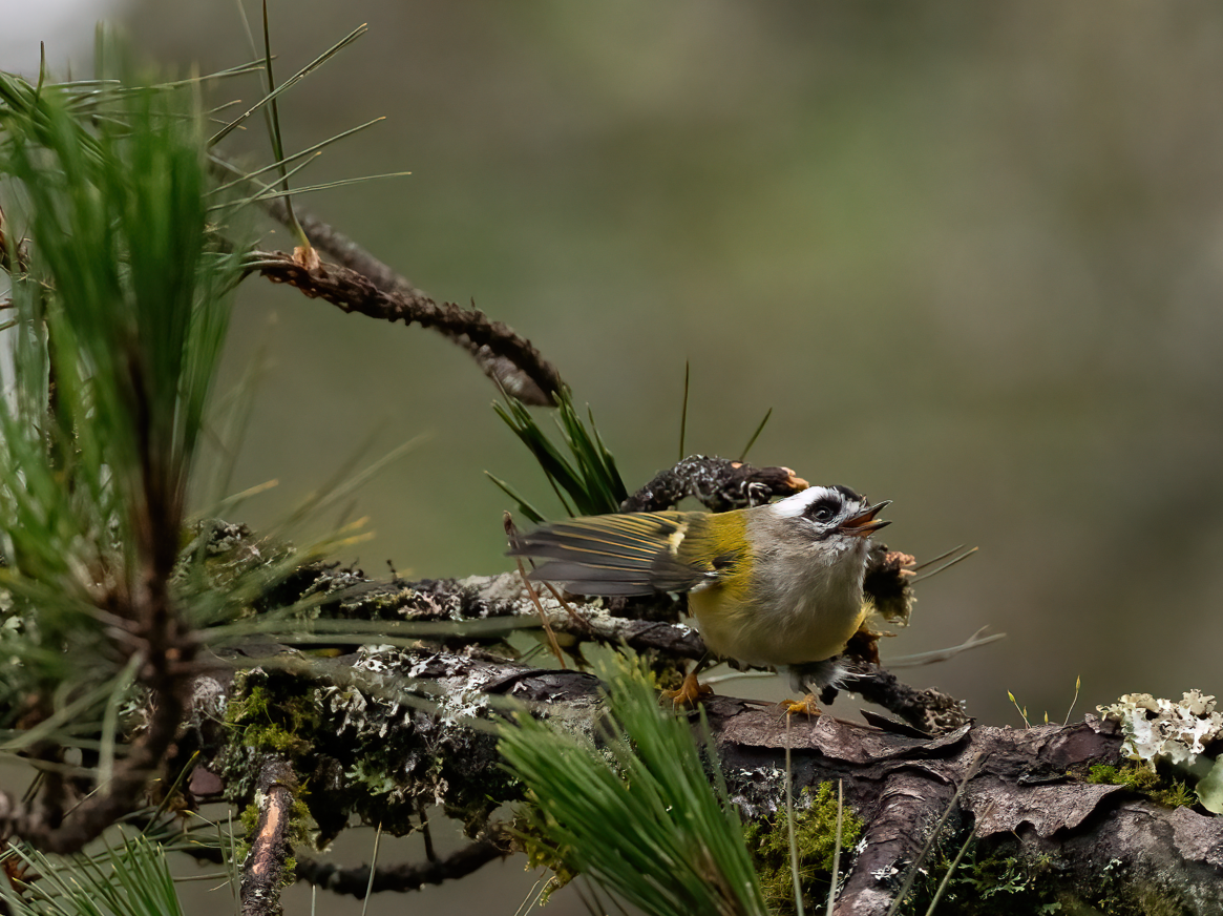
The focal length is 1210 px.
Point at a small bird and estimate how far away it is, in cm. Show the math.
Pixel: (734, 570)
Edges: (513, 548), (859, 585)
Size in the image = sqrt((859 - 513)**2 + (585 - 548)**2) = 348 px
Actual size ~ 7.7 cm
Distance = focal length * actual size / size in the image = 1210 * 7.7 / 348 = 26.8 cm
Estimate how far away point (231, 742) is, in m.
0.228
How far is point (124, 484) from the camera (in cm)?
15.2
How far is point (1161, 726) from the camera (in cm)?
19.6
